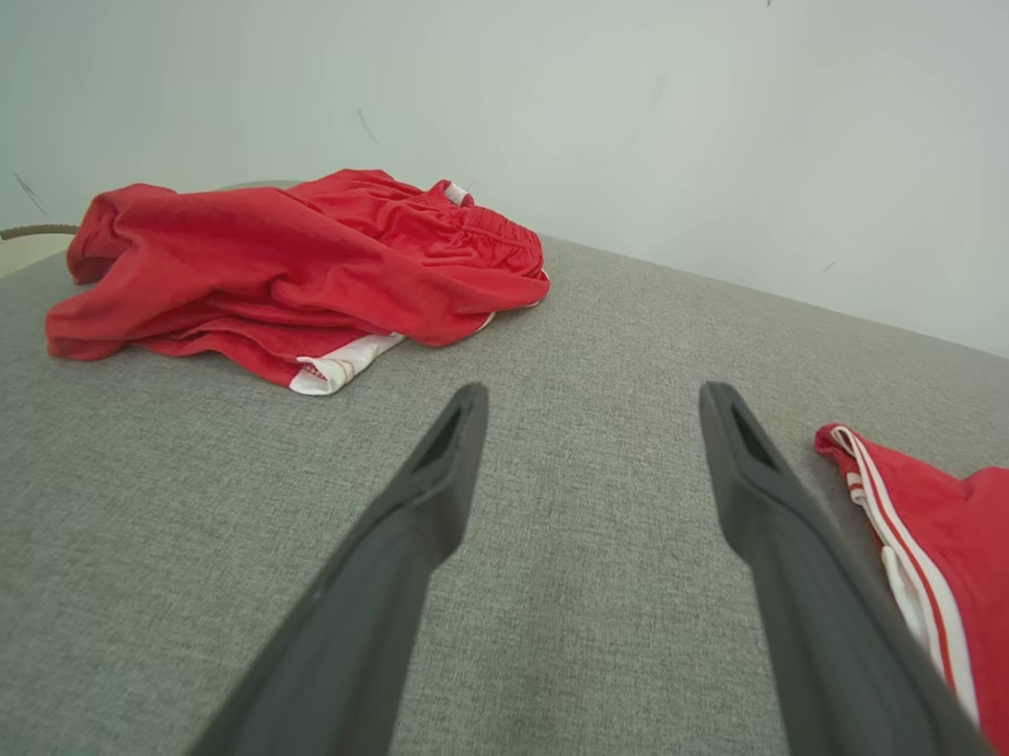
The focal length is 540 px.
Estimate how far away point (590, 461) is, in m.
0.230
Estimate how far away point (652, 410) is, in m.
0.266
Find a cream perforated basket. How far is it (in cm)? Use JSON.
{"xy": [14, 248], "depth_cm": 62.3}
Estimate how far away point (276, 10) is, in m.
0.535
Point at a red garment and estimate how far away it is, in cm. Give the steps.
Pixel: (282, 278)
Endpoints: (289, 189), (303, 392)
Apparent size = sqrt((303 - 289)**2 + (392 - 189)**2) = 203 px
Actual size ~ 9.3 cm
Distance from the camera = focal length * actual size / apparent size = 540 * 9.3 / 203 = 24.7 cm
